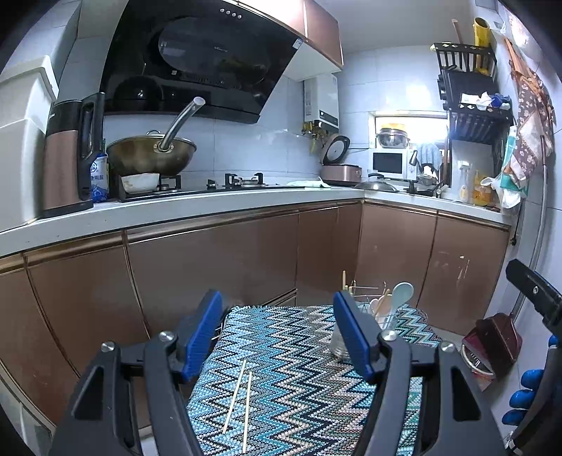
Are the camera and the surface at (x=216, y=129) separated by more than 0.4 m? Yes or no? yes
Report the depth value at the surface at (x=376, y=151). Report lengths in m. Maybe 1.542 m.
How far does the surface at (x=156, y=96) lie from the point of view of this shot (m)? 0.692 m.
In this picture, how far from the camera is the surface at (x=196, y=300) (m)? Estimated at 0.529 m.
